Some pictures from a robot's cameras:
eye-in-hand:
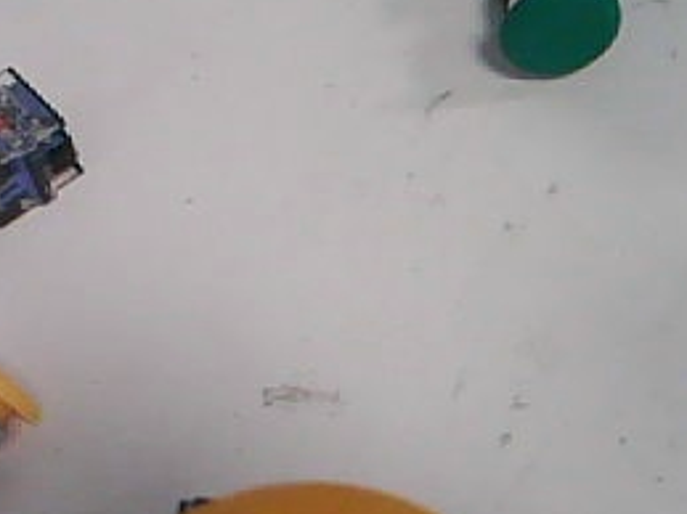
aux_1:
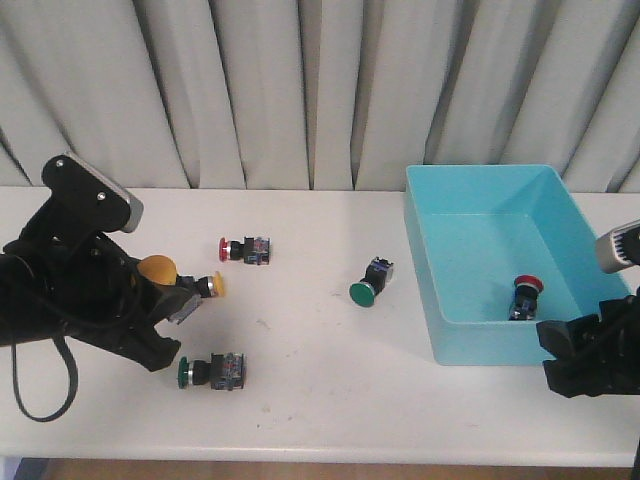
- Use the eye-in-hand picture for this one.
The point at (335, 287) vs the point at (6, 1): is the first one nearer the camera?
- Yes
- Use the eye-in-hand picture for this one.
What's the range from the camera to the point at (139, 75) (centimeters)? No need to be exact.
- 43 cm
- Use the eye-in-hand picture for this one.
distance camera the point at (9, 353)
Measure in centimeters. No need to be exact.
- 38 cm
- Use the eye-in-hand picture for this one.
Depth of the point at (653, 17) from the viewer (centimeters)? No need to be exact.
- 43 cm
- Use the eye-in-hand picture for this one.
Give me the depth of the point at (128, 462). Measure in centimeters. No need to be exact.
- 36 cm
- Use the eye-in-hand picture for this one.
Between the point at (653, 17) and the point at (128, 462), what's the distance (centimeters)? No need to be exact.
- 22 cm
